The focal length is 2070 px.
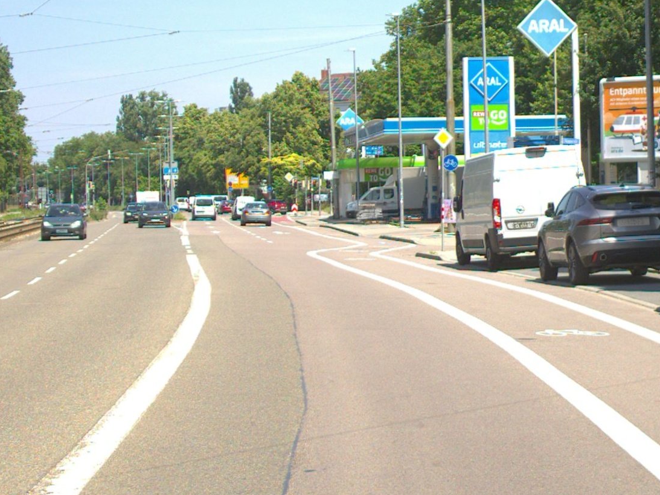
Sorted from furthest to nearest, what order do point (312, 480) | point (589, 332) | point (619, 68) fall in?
point (619, 68) > point (589, 332) > point (312, 480)

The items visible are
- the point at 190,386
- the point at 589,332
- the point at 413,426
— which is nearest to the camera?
the point at 413,426

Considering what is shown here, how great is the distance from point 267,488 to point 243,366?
7.64m

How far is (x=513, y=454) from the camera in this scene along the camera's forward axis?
12.3m

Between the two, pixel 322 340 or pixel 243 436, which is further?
pixel 322 340

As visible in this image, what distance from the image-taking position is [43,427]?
1343cm

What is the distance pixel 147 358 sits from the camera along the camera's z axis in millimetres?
19113

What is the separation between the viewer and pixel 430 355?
19864 mm

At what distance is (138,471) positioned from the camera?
1131 centimetres

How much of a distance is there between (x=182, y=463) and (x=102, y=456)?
53cm

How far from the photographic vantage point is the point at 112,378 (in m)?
17.0

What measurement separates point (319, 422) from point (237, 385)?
9.15 feet

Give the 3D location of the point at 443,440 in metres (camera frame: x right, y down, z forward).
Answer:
(0.70, 1.19, 12.79)

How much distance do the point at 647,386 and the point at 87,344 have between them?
6.77m

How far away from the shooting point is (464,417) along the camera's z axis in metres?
14.3

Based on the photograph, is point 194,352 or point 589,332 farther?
point 589,332

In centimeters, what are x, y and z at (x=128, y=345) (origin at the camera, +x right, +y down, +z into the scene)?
(-204, 98, 2098)

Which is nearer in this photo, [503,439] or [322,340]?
[503,439]

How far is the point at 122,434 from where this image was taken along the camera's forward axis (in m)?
12.9

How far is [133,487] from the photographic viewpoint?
10.7m

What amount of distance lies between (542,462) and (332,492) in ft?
6.20

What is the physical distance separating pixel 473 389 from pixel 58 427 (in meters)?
4.16

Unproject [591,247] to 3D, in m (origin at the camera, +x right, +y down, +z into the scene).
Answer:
(4.32, 0.00, 34.07)
